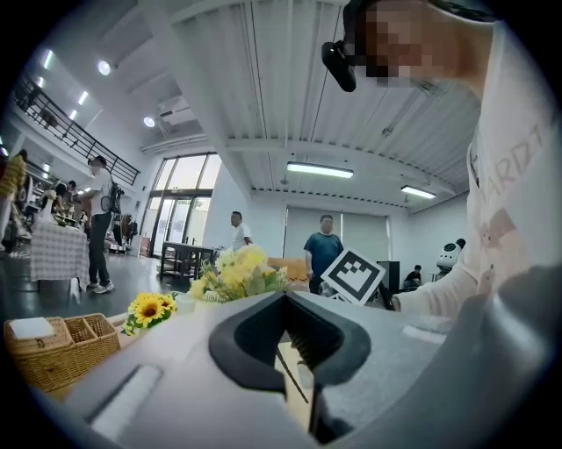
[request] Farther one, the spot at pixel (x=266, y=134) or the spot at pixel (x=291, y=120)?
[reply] The spot at pixel (x=266, y=134)
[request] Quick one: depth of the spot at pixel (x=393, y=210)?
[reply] 3.76 m
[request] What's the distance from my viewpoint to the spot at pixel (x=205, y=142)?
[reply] 4.18 m
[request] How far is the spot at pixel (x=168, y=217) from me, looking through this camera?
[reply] 3.91 m
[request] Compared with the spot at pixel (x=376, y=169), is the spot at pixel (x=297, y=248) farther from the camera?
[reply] Yes
